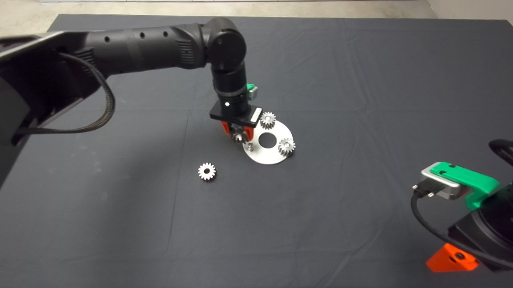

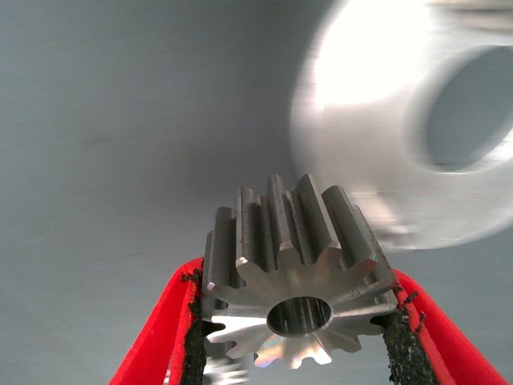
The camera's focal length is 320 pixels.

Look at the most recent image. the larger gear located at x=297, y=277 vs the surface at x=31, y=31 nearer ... larger gear located at x=297, y=277
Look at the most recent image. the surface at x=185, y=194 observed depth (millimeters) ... 134
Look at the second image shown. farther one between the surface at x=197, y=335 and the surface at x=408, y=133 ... surface at x=408, y=133
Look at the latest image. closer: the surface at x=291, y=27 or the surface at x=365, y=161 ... surface at x=291, y=27
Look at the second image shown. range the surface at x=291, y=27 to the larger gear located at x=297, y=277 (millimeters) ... 81
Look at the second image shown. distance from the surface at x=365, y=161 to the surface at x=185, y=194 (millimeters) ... 75
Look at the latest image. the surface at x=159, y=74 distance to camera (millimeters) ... 108
